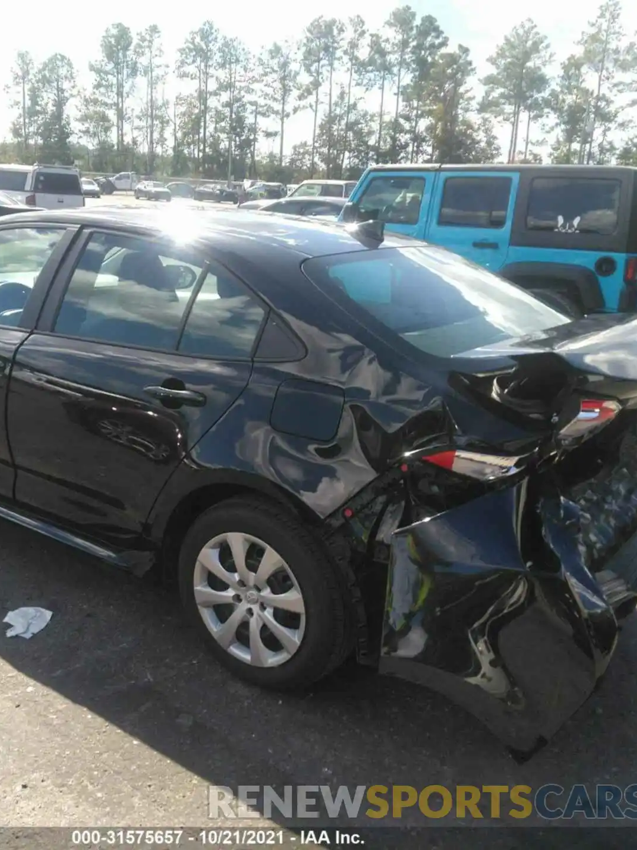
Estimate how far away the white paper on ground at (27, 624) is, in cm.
347.7
